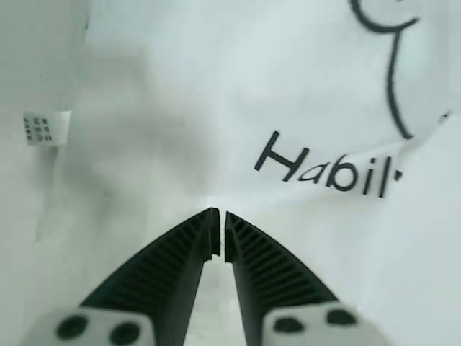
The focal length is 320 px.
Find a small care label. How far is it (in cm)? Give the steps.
Pixel: (41, 126)
Endpoints: (24, 128), (68, 128)
Apparent size = 68 - 24 = 44 px
Physical size ≈ 2.1 cm
Distance from the camera = focal length · physical size / apparent size = 320 · 2.1 / 44 = 15.3 cm
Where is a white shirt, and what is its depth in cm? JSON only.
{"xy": [216, 109], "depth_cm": 16.7}
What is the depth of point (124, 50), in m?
0.152
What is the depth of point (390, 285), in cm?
20.6
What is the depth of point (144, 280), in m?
0.092
